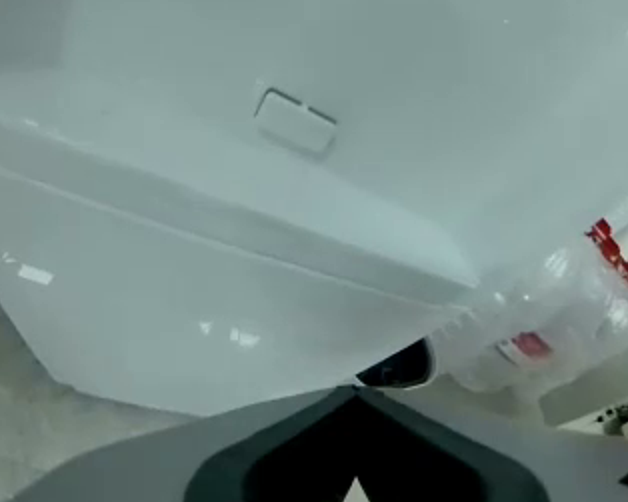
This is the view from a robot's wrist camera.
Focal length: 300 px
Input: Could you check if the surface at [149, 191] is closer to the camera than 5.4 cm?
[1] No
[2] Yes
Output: [1] No
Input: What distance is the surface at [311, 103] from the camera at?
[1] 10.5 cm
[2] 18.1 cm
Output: [1] 10.5 cm
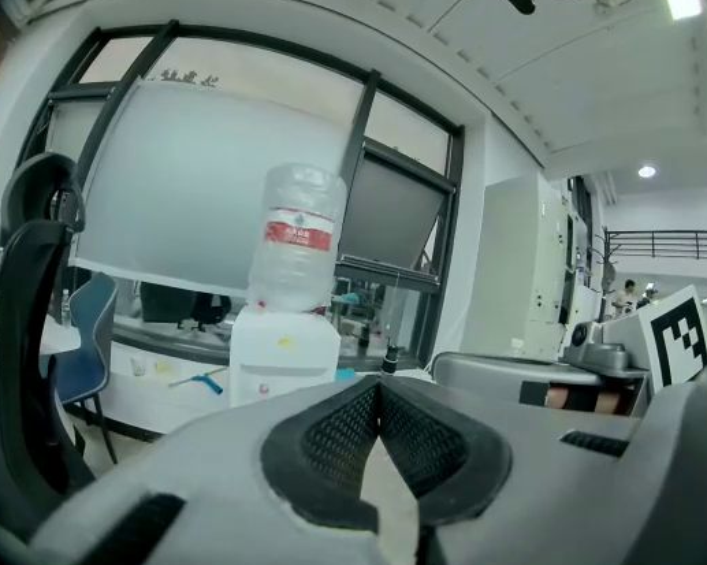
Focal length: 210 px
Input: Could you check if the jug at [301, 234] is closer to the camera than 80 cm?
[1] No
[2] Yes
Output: [2] Yes
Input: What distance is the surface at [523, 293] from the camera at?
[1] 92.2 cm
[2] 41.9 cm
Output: [1] 92.2 cm
